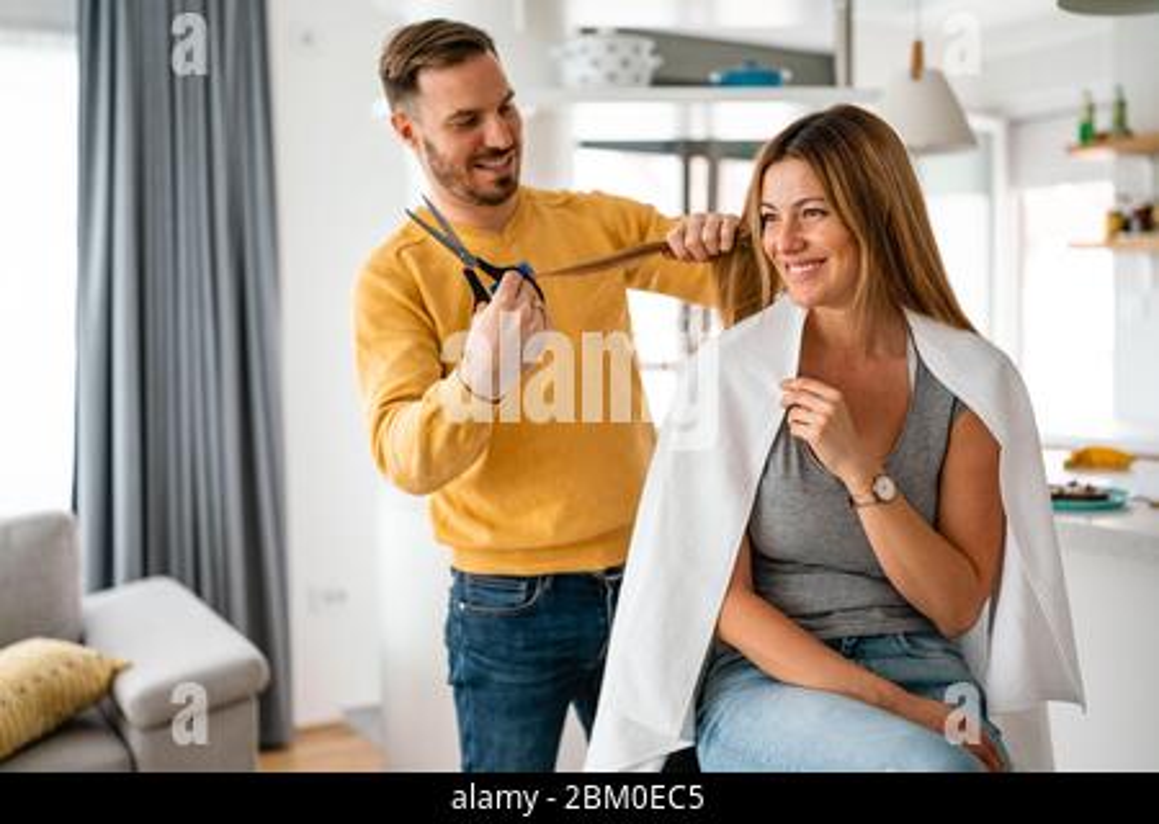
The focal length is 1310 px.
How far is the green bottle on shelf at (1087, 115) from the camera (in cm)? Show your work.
Edges: (1088, 91), (1085, 145)
Physical size ≈ 17.4 cm
Size in pixels = √((1088 − 1085)² + (145 − 91)²) = 54 px
Distance = focal length × physical size / size in pixels = 1310 × 17.4 / 54 = 422.1 cm
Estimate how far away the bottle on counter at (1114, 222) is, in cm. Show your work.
Edges: (1116, 206), (1116, 241)
Physical size ≈ 10.8 cm
Size in pixels = 241 − 206 = 35 px
Distance = focal length × physical size / size in pixels = 1310 × 10.8 / 35 = 404.2 cm
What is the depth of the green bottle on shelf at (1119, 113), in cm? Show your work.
Edges: (1116, 84), (1122, 136)
Physical size ≈ 15.5 cm
Size in pixels = √((1122 − 1116)² + (136 − 84)²) = 52 px
Distance = focal length × physical size / size in pixels = 1310 × 15.5 / 52 = 390.5 cm
